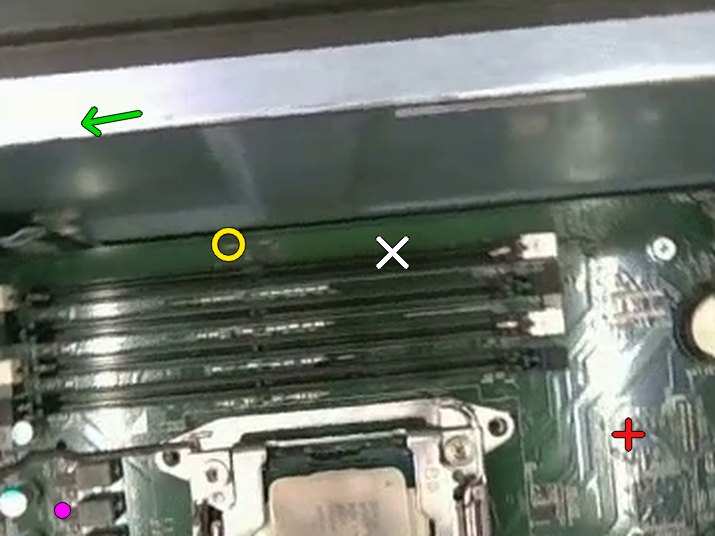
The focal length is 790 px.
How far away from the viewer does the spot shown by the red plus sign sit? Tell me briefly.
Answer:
0.230 metres, roughly.
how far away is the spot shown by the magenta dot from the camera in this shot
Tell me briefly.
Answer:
Approximately 0.217 metres.
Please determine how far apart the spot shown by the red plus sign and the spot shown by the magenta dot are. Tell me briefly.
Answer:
Roughly 0.165 metres in a straight line.
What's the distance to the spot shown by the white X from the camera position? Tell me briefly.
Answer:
The camera is 0.228 metres from the spot shown by the white X.
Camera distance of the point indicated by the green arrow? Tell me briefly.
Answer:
Around 0.079 metres.
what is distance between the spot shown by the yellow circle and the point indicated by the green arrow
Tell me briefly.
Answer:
Straight line: 0.146 metres.
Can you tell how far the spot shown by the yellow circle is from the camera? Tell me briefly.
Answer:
The spot shown by the yellow circle sits about 0.224 metres away.
